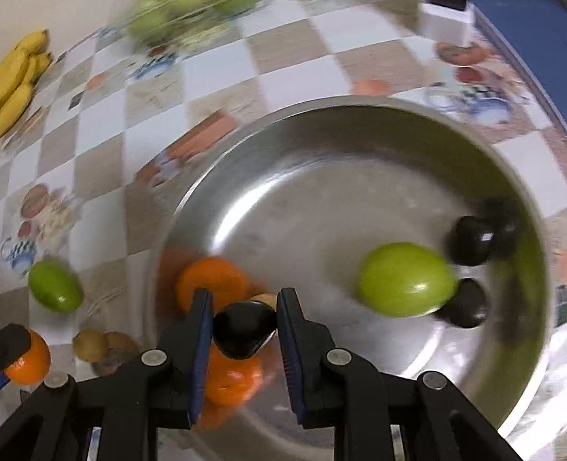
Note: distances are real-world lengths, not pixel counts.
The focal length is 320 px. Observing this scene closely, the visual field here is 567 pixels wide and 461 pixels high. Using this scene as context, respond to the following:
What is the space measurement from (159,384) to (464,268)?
17.1 centimetres

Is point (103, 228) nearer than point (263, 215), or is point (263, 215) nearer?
point (263, 215)

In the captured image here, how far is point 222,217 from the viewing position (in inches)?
7.94

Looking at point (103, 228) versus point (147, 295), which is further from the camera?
point (103, 228)

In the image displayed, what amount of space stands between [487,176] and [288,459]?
0.196m

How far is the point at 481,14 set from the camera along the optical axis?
0.728 feet

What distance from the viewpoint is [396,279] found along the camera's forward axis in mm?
145

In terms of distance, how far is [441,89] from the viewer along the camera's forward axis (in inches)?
8.13

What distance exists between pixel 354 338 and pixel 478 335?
0.250ft

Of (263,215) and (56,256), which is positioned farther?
(56,256)

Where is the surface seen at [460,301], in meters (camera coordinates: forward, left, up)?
(0.148, -0.095, -0.038)

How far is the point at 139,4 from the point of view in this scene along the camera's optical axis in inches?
10.85

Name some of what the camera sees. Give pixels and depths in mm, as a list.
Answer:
- brown kiwi (88, 344): 184 mm
- green apple (405, 287): 144 mm
- dark plum (239, 326): 115 mm

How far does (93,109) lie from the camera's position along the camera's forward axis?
0.283m

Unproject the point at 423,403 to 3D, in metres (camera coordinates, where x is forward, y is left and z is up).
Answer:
(0.066, -0.036, -0.043)

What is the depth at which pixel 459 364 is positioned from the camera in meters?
0.153

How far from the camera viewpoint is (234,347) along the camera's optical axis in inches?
4.53

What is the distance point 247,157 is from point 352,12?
7.62 inches
